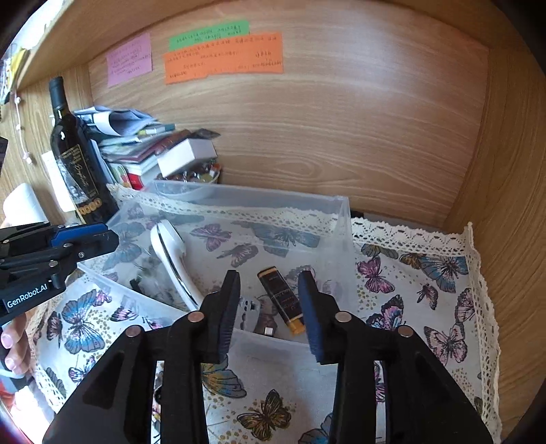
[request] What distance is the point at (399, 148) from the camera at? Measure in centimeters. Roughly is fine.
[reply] ~25 cm
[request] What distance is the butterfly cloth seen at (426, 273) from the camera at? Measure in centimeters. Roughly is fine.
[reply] ~21 cm
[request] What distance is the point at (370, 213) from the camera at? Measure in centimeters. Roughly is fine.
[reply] ~34 cm
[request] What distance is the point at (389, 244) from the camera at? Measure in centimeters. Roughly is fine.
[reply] ~26 cm
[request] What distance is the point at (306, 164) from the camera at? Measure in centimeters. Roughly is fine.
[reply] ~32 cm
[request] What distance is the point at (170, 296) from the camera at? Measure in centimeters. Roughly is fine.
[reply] ~21 cm
